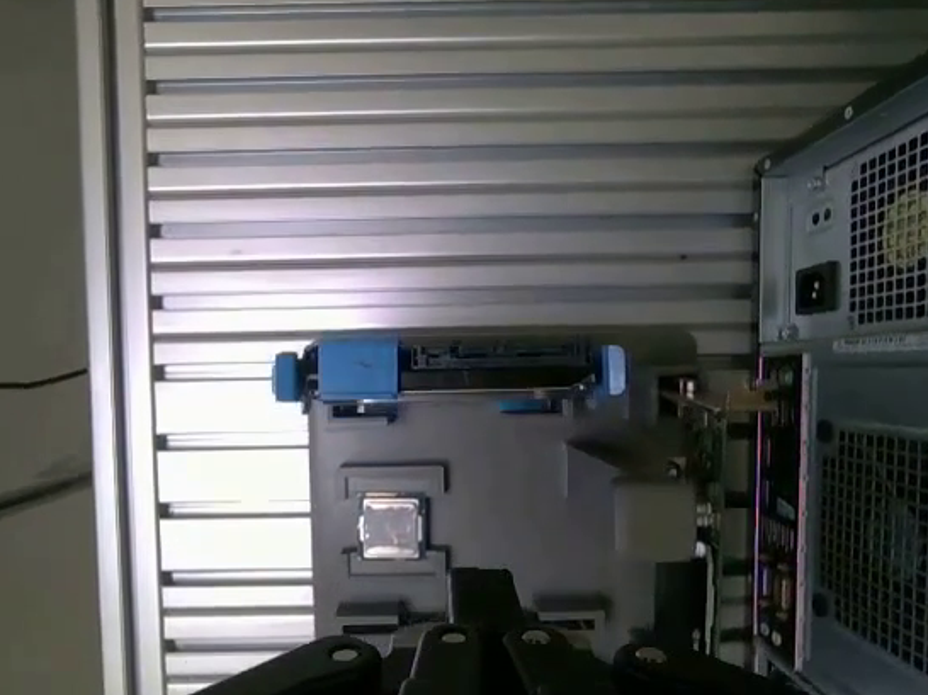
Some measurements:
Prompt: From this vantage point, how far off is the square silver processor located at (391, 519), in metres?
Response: Maybe 0.363 metres.

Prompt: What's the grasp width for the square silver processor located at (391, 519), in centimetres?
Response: Looks like 3.5 centimetres.

